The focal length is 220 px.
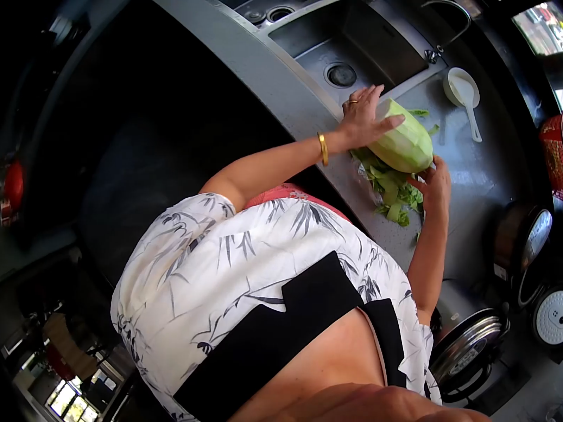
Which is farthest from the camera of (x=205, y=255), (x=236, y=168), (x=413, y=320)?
(x=236, y=168)

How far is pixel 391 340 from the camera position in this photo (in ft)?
0.582

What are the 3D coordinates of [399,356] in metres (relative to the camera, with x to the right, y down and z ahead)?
(0.124, 0.157, 0.170)

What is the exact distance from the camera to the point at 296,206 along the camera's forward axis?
247 mm

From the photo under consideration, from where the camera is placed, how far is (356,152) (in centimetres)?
45.5

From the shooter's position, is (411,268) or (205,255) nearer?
(205,255)

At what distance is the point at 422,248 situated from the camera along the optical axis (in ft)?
1.102

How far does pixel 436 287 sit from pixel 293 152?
1.159ft

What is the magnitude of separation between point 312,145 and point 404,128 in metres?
0.182

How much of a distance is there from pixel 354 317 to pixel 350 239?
88 millimetres

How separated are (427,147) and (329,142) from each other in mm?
205

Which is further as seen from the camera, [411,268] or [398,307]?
[411,268]

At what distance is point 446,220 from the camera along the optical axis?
1.006 feet

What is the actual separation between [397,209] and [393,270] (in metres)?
0.237

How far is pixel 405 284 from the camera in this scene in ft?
0.824

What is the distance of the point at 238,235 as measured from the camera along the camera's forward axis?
0.195m

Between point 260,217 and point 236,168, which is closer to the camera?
point 260,217

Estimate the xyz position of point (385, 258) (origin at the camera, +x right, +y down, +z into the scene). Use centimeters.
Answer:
(13.9, 6.3, 26.3)

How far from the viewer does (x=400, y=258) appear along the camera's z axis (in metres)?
0.488

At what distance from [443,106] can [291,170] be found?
468 millimetres

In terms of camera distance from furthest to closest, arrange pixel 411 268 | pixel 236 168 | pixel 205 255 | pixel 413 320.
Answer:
1. pixel 411 268
2. pixel 236 168
3. pixel 413 320
4. pixel 205 255

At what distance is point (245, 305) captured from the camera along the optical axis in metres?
0.148

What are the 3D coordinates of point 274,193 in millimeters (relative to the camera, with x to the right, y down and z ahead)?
(-15, -38, 464)
